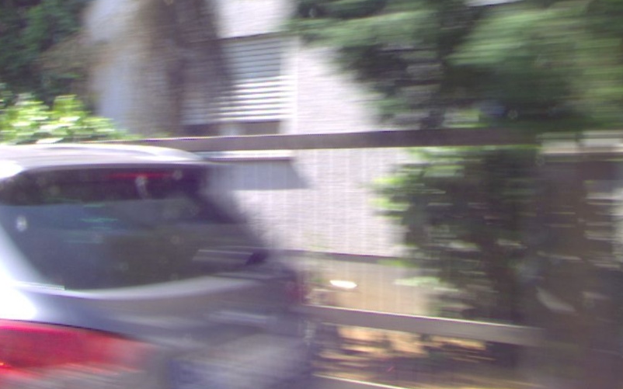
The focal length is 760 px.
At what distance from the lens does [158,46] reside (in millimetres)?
6339

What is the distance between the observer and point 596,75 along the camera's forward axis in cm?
436

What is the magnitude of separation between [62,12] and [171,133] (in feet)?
13.0

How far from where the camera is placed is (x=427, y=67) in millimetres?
4650

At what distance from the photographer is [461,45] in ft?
14.4

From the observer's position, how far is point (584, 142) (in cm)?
421

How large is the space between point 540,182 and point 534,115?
3.65 feet

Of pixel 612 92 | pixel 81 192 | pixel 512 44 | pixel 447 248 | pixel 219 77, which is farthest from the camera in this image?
pixel 219 77

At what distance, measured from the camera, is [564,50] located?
12.5ft

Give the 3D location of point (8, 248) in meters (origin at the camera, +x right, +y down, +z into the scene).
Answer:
(-0.82, 0.14, 2.01)

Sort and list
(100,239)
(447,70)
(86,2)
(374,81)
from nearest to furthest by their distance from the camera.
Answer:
(100,239) → (447,70) → (374,81) → (86,2)

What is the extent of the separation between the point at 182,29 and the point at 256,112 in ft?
6.30

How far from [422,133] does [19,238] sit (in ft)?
9.82

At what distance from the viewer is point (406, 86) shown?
14.7 feet

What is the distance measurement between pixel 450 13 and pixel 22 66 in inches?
262

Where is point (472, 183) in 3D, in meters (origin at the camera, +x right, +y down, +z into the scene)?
(1.13, -0.08, 5.49)

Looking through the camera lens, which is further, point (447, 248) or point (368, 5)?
point (447, 248)

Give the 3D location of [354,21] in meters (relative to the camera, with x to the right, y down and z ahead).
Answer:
(0.26, -1.02, 4.68)

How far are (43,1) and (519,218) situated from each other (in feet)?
24.8

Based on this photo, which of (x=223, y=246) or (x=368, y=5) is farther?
(x=368, y=5)

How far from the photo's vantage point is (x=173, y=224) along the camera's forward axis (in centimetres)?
260

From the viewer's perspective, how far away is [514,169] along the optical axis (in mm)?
5757

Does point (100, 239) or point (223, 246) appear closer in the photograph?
point (100, 239)
